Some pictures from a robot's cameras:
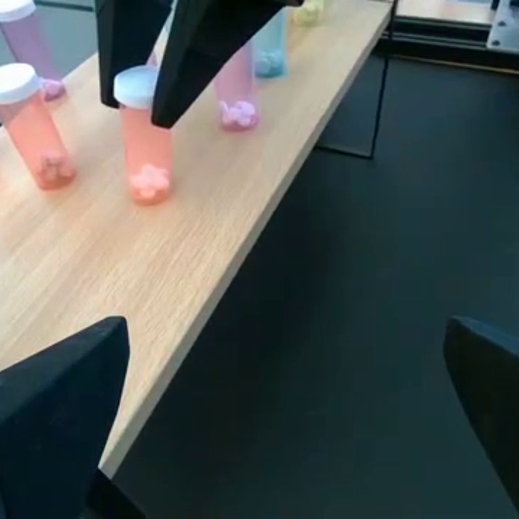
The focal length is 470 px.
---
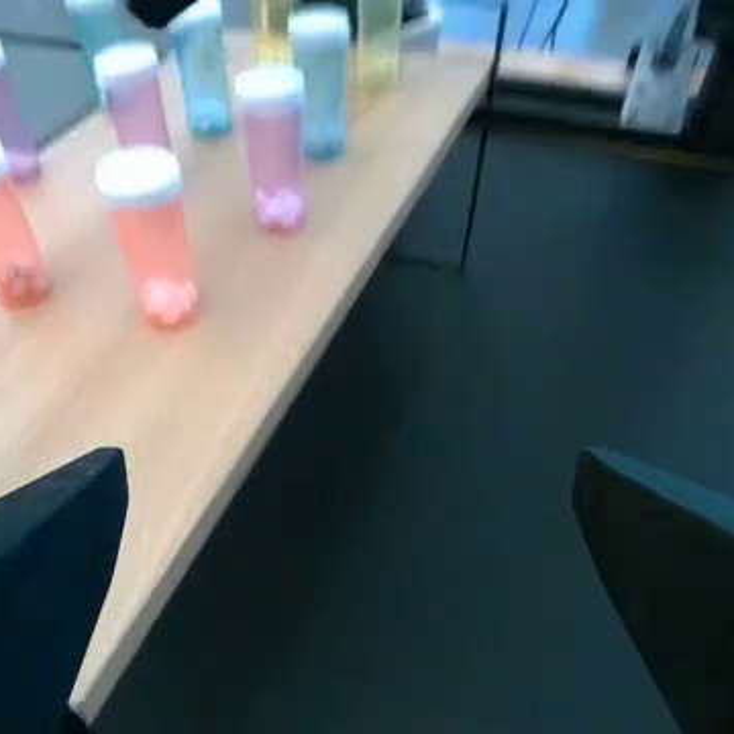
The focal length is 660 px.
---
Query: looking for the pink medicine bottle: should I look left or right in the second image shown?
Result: left
